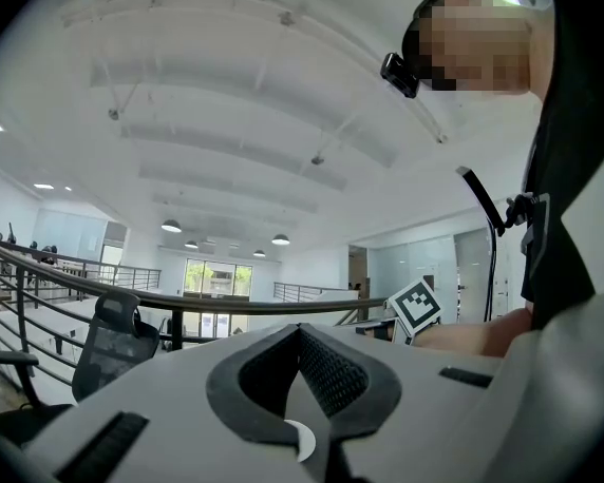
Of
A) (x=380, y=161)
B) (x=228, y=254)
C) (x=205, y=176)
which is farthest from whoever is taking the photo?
(x=228, y=254)

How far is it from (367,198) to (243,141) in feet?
10.433

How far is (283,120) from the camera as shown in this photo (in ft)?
8.291

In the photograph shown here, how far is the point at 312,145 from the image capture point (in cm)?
309.1

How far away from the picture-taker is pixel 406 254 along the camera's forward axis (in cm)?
456.6

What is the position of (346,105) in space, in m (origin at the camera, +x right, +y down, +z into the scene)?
(0.724, -2.194, 2.090)

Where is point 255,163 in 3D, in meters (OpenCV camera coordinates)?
(-1.156, -1.928, 3.654)

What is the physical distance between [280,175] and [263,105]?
2120mm

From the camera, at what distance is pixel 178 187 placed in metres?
4.239

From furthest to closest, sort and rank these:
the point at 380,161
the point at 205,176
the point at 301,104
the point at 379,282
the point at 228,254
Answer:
1. the point at 228,254
2. the point at 379,282
3. the point at 205,176
4. the point at 380,161
5. the point at 301,104

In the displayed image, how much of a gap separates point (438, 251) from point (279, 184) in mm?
4973

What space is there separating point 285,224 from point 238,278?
3632 millimetres

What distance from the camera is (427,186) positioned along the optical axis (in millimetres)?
2518

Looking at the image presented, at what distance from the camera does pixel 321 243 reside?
17.113 ft

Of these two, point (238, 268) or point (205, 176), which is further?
point (238, 268)

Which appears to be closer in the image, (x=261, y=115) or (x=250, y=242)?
(x=261, y=115)

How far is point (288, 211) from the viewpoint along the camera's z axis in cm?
587.8

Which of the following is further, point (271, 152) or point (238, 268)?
point (238, 268)

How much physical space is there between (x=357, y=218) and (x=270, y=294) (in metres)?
5.679

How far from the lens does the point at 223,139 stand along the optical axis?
2.902 m

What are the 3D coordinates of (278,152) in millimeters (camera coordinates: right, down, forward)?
(-533, -2025, 3335)

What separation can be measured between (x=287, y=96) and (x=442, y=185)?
3017mm

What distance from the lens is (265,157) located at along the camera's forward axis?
344.3 cm
